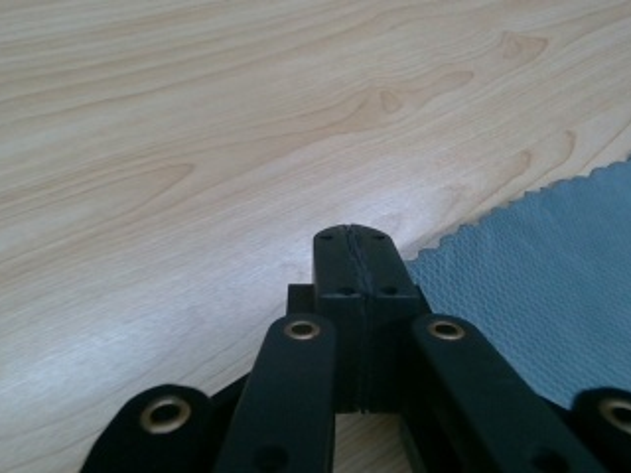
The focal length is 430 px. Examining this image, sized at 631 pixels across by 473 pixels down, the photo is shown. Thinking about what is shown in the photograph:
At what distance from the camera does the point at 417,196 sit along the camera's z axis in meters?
0.193

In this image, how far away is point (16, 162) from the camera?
6.75 inches

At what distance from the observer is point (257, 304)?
0.518ft

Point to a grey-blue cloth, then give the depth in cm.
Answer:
(598, 316), 17.1 cm

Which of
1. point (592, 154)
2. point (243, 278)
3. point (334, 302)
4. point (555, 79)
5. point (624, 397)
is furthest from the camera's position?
point (555, 79)

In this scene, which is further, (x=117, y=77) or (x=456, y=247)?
(x=117, y=77)

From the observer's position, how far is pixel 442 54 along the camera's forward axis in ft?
0.808

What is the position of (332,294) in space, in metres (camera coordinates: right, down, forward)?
(0.003, 0.011, 0.082)

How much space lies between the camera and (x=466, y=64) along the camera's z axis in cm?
24.5

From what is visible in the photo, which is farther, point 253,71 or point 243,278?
point 253,71

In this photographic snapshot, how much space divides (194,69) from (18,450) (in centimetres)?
17.4

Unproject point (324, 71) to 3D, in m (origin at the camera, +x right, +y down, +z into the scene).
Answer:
(0.005, -0.087, 0.225)

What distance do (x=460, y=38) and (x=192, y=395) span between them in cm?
26.2

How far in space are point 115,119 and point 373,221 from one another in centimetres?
12.4

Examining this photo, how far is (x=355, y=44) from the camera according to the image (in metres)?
0.239

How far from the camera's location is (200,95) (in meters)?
0.204

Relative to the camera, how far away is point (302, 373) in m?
0.063

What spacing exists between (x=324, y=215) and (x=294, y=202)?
0.046 feet
